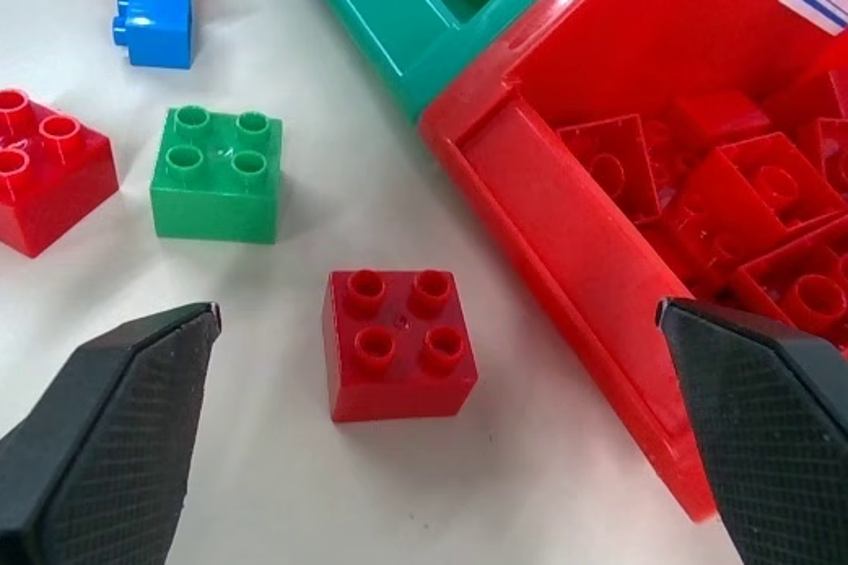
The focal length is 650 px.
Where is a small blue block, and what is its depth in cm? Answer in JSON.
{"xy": [152, 26], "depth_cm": 20.4}
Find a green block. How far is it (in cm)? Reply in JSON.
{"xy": [217, 173], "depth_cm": 16.8}
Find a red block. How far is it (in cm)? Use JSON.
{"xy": [18, 170], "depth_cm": 14.8}
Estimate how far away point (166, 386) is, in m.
0.081
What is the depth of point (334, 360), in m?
0.149
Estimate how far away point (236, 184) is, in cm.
16.7
